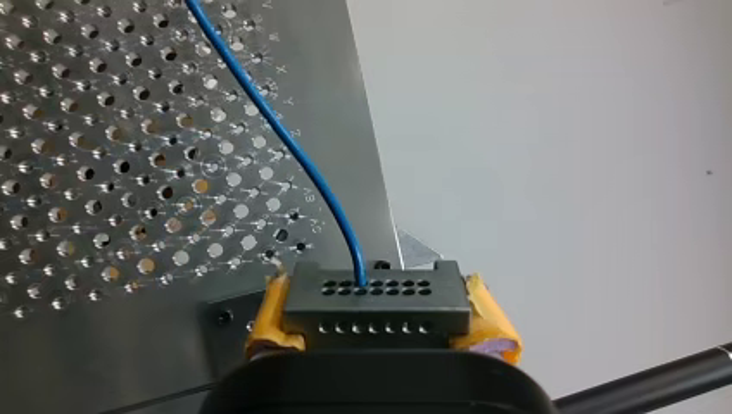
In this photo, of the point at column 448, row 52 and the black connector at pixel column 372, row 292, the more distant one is the point at column 448, row 52.
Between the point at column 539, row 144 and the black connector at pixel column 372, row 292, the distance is 29.6 cm.
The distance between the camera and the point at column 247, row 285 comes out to 32.0 cm.
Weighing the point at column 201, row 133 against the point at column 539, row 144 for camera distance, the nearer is the point at column 201, row 133.
